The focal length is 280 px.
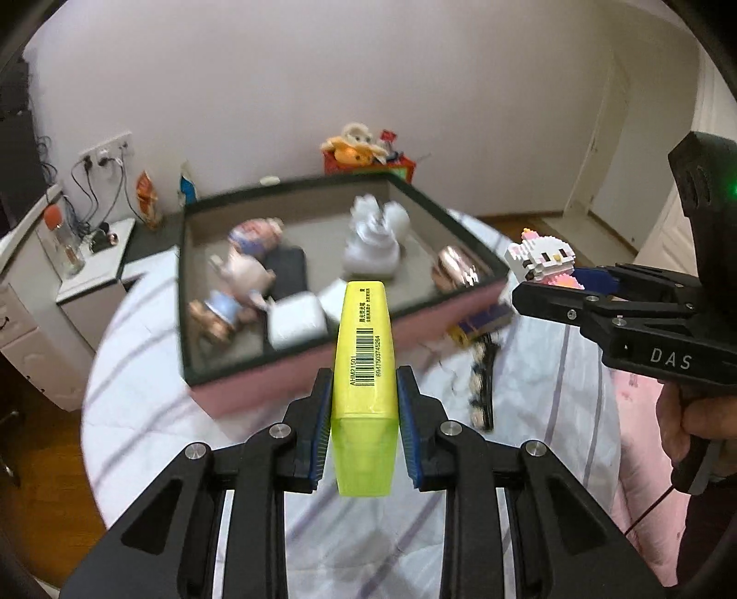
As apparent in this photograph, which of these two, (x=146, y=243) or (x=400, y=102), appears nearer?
(x=146, y=243)

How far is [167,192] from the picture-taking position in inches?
34.43

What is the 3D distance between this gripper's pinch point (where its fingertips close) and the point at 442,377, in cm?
11.7

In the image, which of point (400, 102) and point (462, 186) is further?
point (462, 186)

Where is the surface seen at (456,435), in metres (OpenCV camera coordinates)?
(0.027, 0.037, 0.070)

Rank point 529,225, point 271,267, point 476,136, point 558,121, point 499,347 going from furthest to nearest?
point 529,225, point 558,121, point 476,136, point 271,267, point 499,347

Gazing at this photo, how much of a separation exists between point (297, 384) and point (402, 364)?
0.088 meters

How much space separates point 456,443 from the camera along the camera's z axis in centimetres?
6.7

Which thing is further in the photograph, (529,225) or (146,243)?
(529,225)

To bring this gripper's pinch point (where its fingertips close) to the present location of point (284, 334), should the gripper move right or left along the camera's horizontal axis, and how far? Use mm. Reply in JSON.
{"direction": "left", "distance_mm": 54}

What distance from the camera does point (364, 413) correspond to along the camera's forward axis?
9.6 centimetres

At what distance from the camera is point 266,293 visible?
0.804ft

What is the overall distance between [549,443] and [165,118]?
126.8 cm

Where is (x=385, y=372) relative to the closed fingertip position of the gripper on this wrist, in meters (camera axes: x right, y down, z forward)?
(0.010, -0.008, -0.022)

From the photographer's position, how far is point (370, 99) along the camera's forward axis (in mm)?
993

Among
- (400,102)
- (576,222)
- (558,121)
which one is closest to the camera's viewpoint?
(400,102)

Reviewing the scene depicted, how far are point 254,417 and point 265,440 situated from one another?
0.131 m

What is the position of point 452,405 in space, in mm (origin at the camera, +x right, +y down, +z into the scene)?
(72, 80, 205)

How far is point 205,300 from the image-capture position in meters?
0.247

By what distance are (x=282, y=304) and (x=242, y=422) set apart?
9.5cm

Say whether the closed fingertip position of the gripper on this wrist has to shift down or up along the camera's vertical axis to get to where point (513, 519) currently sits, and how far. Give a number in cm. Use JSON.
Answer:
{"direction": "down", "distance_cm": 2.0}

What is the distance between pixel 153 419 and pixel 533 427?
1.001 feet

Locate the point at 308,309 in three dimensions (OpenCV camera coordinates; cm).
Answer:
(-3.9, 0.5, 20.6)

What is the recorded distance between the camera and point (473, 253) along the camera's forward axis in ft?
0.918

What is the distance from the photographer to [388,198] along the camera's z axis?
1.290 ft

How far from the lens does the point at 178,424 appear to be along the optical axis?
0.165 meters

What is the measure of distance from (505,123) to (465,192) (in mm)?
556
